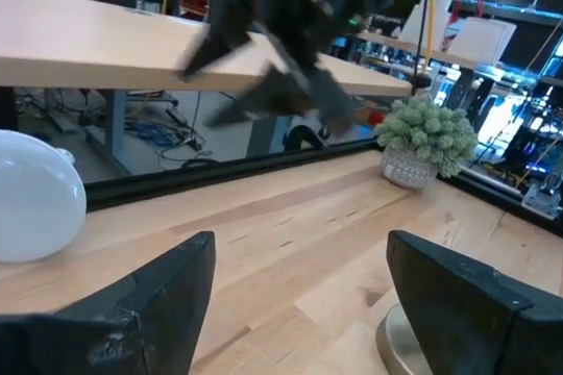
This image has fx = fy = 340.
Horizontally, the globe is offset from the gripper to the left.
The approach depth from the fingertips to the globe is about 11.6 cm.
